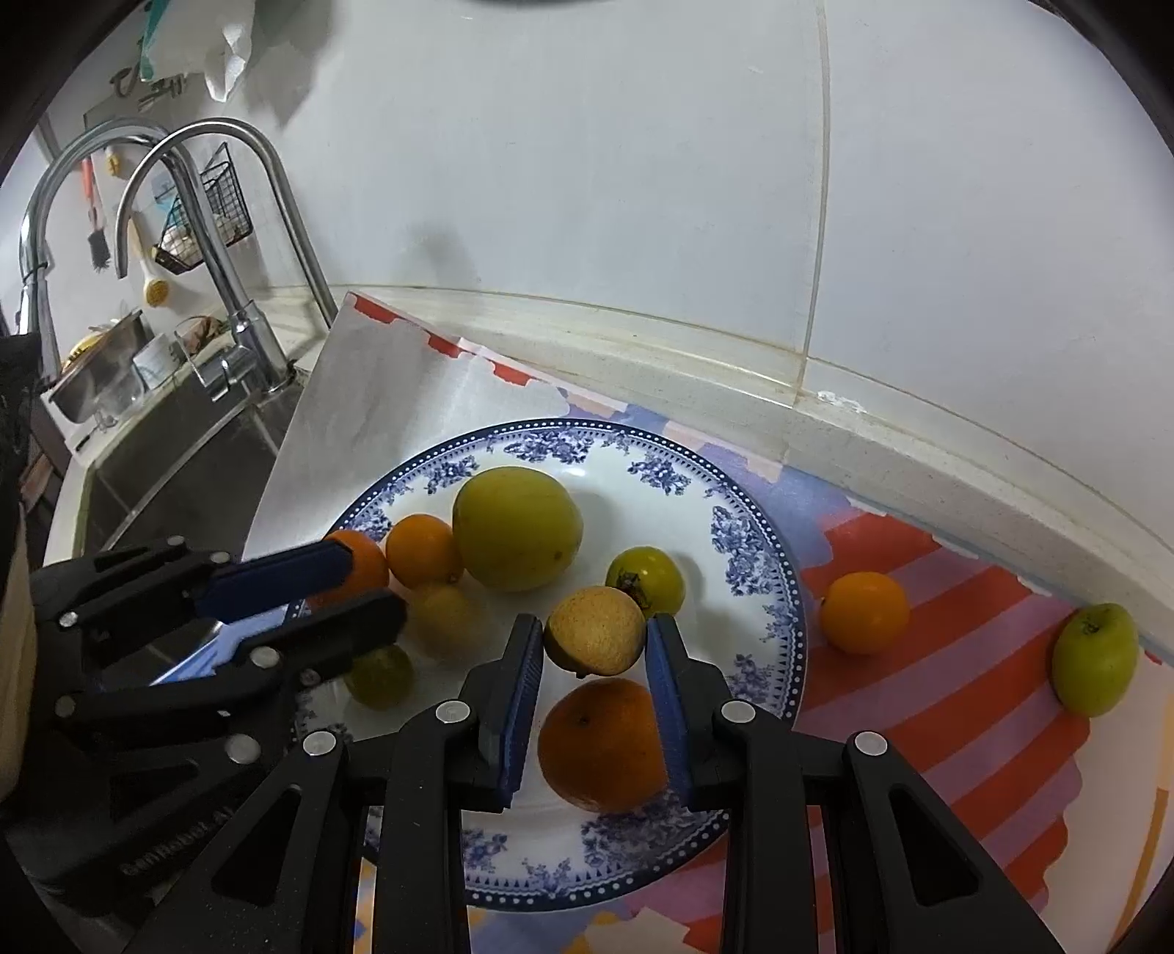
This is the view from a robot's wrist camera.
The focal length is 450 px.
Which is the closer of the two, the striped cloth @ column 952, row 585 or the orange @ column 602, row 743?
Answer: The orange, it seems.
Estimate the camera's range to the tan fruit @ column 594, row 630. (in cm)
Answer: Estimated at 11.3 centimetres.
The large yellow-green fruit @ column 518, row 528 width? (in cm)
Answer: 5.0 centimetres wide.
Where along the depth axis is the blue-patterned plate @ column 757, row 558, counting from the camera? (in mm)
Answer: The blue-patterned plate @ column 757, row 558 sits about 170 millimetres away.
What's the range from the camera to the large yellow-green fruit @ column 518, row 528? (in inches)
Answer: Looks like 6.2 inches.
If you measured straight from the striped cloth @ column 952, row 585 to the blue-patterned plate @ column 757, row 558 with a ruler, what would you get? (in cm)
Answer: Looks like 9.7 centimetres.
